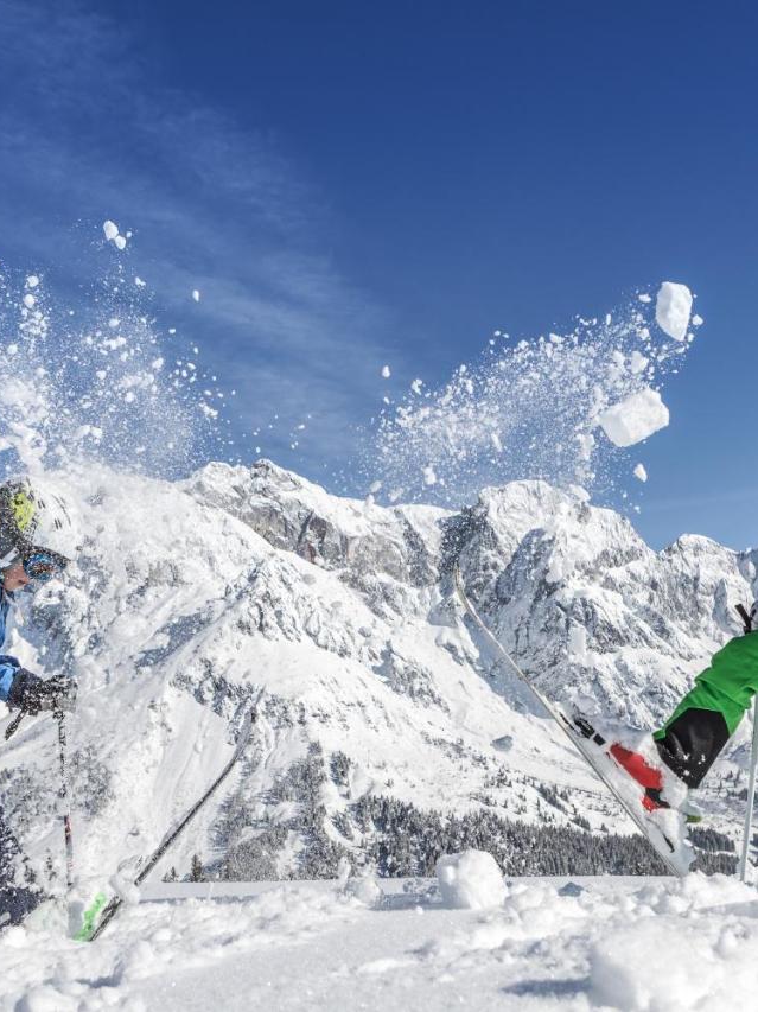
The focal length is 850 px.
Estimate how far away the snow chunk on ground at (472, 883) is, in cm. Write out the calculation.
Opposite edges: (436, 880), (506, 881)
Physical size ≈ 31.1 cm
Size in pixels = √((506 − 436)² + (881 − 880)²) = 70 px
Distance from the camera = focal length × physical size / size in pixels = 850 × 31.1 / 70 = 377.6 cm
